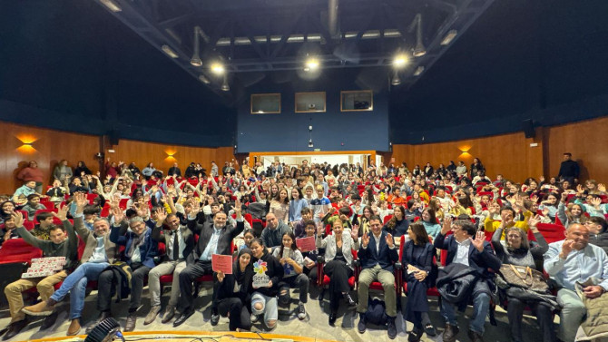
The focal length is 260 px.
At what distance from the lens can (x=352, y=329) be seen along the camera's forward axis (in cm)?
290

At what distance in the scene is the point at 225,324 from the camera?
3064 millimetres

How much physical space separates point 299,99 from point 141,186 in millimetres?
9231

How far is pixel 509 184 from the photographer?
21.6ft

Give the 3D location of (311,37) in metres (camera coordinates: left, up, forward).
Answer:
(-0.29, 4.96, 9.52)

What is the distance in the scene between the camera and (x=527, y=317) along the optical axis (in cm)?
303

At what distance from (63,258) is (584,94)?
13.1 m

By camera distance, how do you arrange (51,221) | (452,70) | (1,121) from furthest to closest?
(452,70) > (1,121) > (51,221)

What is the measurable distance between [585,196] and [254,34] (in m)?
11.4

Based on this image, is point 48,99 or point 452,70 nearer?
point 48,99

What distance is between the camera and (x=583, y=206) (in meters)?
4.53

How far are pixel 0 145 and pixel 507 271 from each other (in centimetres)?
1244

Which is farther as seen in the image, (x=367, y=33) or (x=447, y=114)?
(x=447, y=114)

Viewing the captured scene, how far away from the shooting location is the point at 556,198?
18.3 ft

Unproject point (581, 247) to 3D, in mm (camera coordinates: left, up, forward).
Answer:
(-2868, -788, 2648)

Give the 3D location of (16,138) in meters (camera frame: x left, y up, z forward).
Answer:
(9.06, 1.03, 8.08)

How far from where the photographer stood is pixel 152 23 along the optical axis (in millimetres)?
7457

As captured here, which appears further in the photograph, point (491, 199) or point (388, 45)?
point (388, 45)

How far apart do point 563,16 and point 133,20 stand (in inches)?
524

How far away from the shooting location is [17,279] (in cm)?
316

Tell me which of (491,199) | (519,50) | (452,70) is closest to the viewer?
(491,199)

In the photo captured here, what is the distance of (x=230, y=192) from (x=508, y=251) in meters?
6.04

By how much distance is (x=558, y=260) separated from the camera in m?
2.64
